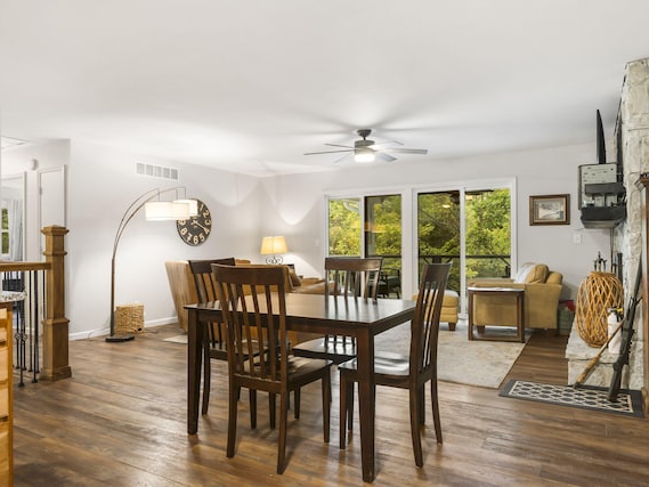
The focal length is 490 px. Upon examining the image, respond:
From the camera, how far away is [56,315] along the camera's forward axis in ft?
13.1

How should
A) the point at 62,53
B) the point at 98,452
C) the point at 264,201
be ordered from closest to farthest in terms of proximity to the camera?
the point at 98,452 → the point at 62,53 → the point at 264,201

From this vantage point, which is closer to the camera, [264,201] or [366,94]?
[366,94]

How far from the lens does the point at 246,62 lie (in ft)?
11.5

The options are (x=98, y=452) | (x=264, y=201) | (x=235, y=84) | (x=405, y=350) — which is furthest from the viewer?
(x=264, y=201)

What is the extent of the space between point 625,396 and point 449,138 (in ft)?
11.3

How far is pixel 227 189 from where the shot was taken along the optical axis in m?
8.06

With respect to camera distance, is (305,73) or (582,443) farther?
(305,73)

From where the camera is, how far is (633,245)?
3.58 m

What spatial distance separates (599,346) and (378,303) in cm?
211

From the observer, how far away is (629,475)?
2320 mm

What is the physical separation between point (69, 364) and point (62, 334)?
343 mm

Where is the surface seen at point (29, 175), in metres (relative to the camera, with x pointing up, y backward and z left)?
(0.88, -6.17, 3.80)

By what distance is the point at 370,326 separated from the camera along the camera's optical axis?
7.48ft

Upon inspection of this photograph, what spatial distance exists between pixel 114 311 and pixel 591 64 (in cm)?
555

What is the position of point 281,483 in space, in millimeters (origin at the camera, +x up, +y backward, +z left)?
(-1098, -2228, 200)

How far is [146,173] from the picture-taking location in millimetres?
6601

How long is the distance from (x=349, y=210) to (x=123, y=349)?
4.35 meters

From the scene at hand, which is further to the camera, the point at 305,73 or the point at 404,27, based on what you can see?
the point at 305,73

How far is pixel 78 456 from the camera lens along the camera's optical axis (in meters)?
2.51

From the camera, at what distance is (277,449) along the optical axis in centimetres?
255

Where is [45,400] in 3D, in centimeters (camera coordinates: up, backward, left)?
(-112, -342, 199)

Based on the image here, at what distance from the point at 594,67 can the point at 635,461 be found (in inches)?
109
